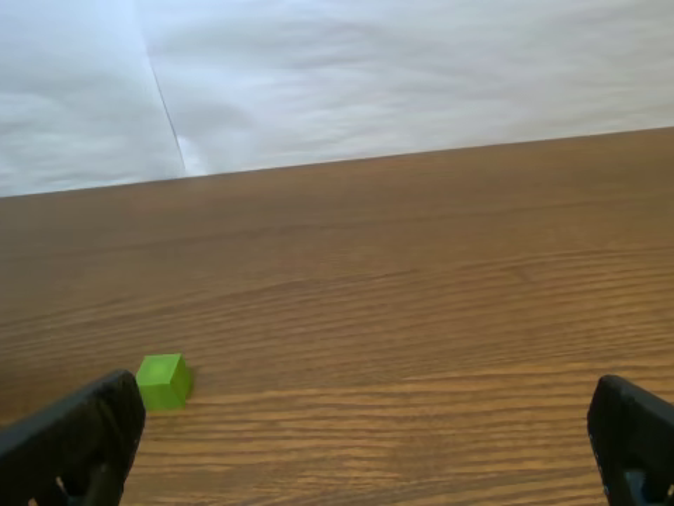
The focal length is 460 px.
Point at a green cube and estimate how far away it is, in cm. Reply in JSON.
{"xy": [163, 373], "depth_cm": 30.0}
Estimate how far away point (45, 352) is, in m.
0.368
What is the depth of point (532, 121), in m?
0.602
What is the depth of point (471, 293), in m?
0.376
